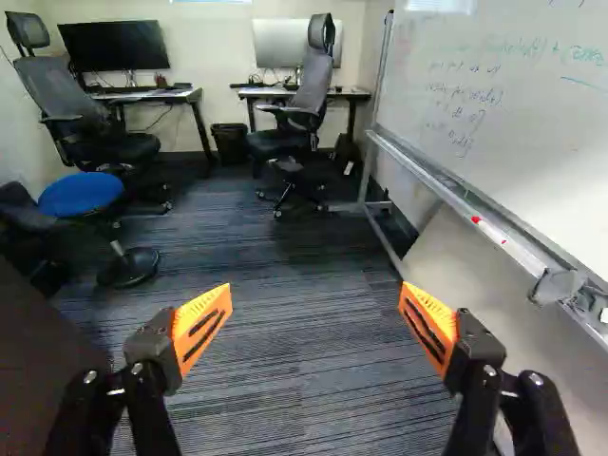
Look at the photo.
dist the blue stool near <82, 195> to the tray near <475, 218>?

Roughly 153.1 cm.

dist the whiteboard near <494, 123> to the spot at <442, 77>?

Roughly 33.1 cm.

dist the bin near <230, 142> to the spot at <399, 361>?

Roughly 258.5 cm.

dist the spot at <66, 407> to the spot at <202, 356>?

Roughly 109.0 cm.

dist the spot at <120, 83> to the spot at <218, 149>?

Roughly 107.8 cm.

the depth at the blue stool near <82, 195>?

Roughly 96.8 cm.

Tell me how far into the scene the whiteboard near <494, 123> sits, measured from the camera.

Roughly 65.2 cm.

